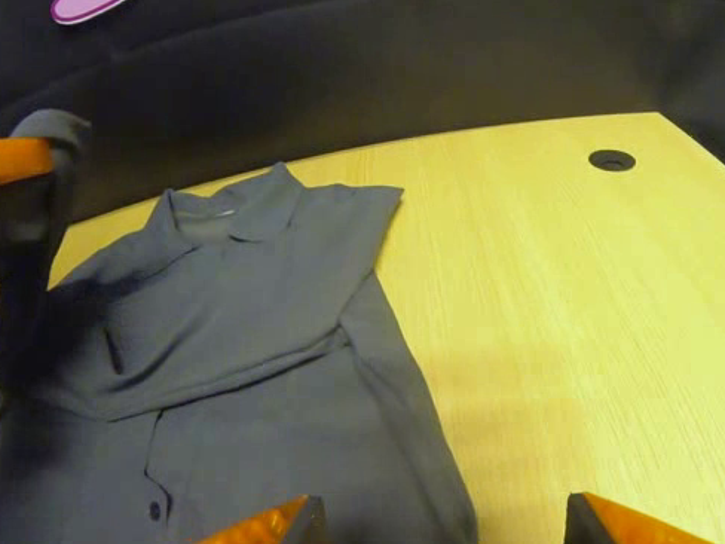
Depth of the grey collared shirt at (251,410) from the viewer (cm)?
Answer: 32.3cm
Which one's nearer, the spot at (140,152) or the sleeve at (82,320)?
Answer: The sleeve at (82,320)
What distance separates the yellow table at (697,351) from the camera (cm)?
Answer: 26.5cm
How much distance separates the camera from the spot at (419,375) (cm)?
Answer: 29.9cm
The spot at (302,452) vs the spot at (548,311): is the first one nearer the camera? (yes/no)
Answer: Yes
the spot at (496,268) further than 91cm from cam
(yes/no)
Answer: No
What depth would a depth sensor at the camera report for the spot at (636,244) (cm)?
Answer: 36.5cm
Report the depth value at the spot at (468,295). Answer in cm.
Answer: 36.7cm
